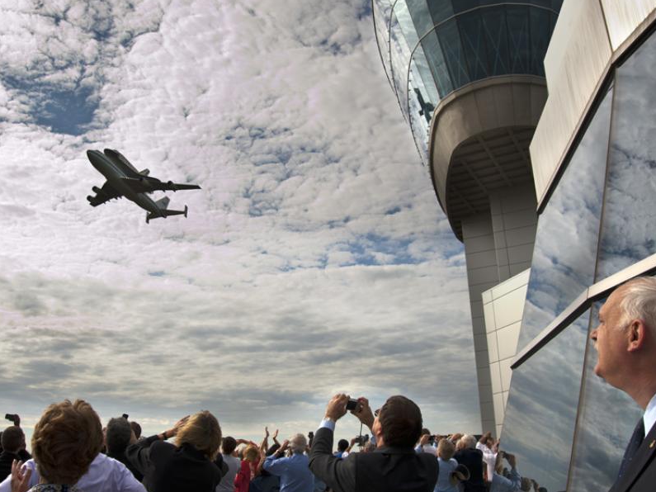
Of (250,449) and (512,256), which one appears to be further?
(512,256)

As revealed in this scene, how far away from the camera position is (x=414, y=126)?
2807cm

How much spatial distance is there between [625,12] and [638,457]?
313cm

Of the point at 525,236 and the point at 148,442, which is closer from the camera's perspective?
the point at 148,442

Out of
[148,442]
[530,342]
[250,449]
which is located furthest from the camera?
[250,449]

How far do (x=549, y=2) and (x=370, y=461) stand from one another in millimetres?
24188

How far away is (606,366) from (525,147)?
25056mm

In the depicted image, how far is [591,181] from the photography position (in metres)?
4.38

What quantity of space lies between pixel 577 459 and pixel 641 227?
1.38 meters

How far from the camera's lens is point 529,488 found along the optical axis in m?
4.37

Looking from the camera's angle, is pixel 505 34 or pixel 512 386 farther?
pixel 505 34

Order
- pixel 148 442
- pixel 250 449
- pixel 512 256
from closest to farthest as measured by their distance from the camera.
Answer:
pixel 148 442 < pixel 250 449 < pixel 512 256

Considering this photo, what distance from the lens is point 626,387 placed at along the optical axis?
5.71 feet

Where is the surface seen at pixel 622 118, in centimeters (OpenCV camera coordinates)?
(187, -81, 374)

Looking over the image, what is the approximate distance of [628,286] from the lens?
1.74 meters

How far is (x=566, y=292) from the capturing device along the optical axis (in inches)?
181

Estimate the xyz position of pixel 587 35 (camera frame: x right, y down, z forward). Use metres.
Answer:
(1.98, -1.60, 4.51)

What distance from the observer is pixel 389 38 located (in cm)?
2644

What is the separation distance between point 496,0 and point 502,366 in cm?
1387

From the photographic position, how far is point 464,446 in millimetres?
9365

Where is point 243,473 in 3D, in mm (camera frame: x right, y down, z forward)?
(-1180, 3186, 8138)

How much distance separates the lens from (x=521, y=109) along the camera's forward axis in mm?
23215

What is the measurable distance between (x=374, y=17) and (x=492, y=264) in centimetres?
1350
